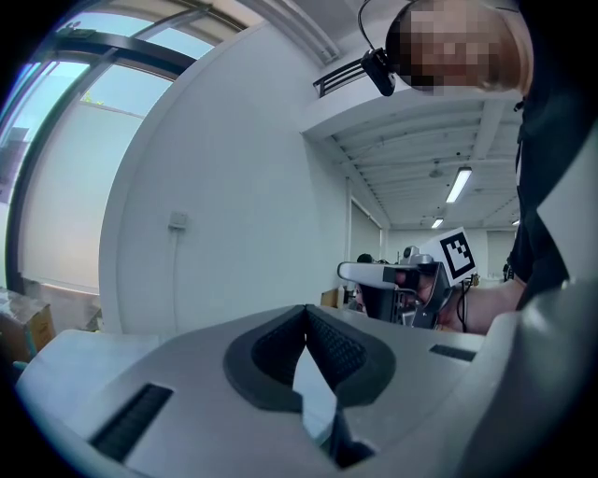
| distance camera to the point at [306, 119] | 1.29 metres |
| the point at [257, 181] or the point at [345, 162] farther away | the point at [345, 162] |
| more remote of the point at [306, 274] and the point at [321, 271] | the point at [321, 271] |
